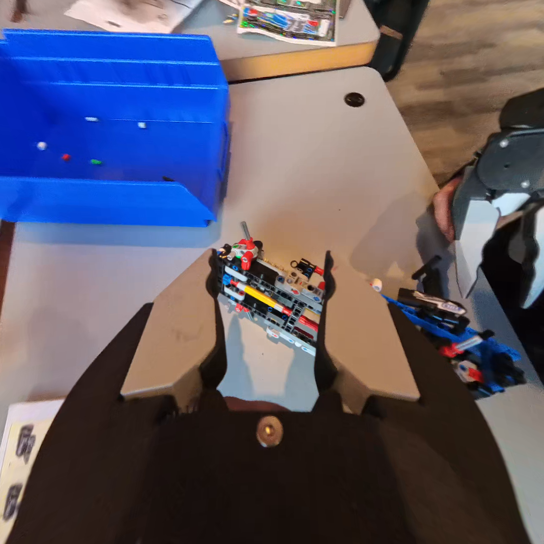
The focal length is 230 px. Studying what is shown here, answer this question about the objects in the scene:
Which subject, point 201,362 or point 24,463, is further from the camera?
point 24,463

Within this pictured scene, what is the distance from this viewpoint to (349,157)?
1.127 ft

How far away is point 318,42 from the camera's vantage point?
37.1 cm

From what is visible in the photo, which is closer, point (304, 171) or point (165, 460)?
point (165, 460)

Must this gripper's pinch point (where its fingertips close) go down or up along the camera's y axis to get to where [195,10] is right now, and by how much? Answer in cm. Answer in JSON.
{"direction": "up", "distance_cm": 43.4}

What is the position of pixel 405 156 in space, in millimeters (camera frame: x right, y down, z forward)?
(202, -175, 345)

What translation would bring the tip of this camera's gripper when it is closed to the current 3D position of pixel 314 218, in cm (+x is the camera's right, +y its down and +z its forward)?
(5.9, -5.8, 15.8)

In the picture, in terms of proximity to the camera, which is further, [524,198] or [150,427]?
[524,198]

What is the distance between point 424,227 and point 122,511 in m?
0.37

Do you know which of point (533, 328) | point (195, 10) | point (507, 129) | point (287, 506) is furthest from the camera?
point (195, 10)

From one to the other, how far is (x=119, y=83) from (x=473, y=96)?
78.88 inches

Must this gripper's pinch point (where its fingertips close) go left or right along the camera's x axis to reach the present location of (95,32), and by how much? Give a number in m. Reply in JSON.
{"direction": "left", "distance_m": 0.209}

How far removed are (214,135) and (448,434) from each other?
33.5 cm

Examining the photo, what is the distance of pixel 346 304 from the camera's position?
9.0cm

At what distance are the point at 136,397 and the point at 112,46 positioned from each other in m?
0.41

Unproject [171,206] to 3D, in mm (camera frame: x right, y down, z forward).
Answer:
(-110, -71, 249)

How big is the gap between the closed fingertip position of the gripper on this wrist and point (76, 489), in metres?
0.13

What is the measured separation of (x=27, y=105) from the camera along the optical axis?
0.32 metres

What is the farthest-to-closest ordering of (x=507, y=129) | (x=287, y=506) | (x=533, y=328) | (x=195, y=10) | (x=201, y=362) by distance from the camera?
(x=195, y=10), (x=533, y=328), (x=507, y=129), (x=201, y=362), (x=287, y=506)

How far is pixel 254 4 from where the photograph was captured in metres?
0.38

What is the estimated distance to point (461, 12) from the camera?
1.68 meters

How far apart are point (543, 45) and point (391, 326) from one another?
2.86 metres

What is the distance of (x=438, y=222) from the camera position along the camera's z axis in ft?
0.88

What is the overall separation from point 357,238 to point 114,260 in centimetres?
31.4

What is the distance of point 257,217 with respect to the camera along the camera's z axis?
0.31m

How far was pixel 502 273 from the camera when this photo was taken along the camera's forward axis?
0.30m

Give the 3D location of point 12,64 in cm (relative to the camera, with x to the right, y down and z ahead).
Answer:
(-33.7, -27.0, 29.7)
